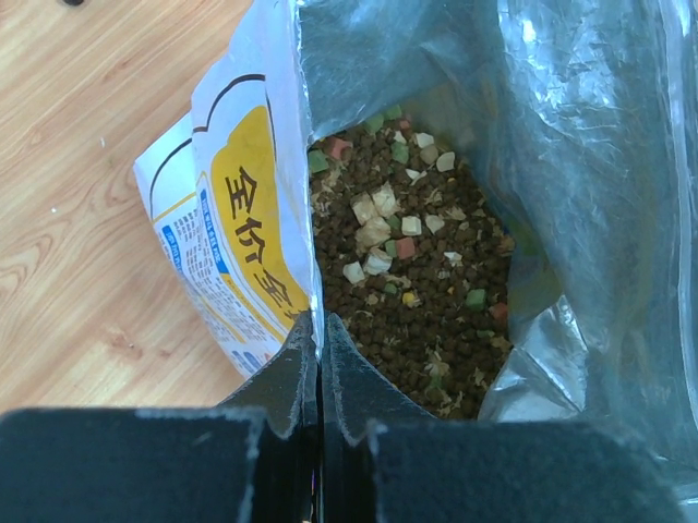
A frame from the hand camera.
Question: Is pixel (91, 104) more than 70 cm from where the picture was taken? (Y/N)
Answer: N

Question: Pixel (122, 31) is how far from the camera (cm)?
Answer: It's 36.0 cm away.

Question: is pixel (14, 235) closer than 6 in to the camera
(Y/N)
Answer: N

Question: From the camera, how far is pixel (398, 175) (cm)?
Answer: I'd estimate 33.0 cm.

